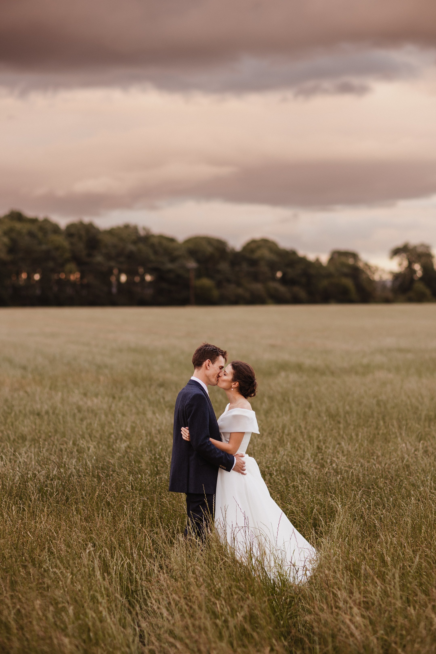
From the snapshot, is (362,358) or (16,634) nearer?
(16,634)

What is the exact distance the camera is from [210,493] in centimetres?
384

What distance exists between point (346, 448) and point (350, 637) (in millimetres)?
4028

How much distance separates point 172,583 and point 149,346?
20924mm

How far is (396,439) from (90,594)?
526 cm

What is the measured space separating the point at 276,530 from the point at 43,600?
163 centimetres

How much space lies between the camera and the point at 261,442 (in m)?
6.65

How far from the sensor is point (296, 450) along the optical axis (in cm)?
648

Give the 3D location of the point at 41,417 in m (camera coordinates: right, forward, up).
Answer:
(-2.99, 8.48, -1.54)

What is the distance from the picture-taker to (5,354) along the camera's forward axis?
19.4m

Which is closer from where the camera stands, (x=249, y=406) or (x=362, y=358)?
(x=249, y=406)

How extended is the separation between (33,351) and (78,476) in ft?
53.0

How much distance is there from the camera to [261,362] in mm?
17422

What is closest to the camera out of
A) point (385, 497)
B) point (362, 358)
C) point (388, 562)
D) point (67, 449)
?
point (388, 562)

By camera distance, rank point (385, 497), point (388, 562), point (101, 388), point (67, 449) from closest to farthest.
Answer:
1. point (388, 562)
2. point (385, 497)
3. point (67, 449)
4. point (101, 388)

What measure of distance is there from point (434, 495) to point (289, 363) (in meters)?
12.2

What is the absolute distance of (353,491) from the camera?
5.12 meters

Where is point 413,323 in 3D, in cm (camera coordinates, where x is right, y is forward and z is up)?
(1861, 4762, 36)

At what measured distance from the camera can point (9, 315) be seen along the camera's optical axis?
189 ft

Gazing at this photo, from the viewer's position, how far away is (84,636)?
2.70 m

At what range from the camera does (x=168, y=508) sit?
468 centimetres

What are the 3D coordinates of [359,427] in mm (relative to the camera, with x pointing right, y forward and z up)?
(2252, 7973, -1596)

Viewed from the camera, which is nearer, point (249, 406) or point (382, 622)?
point (382, 622)
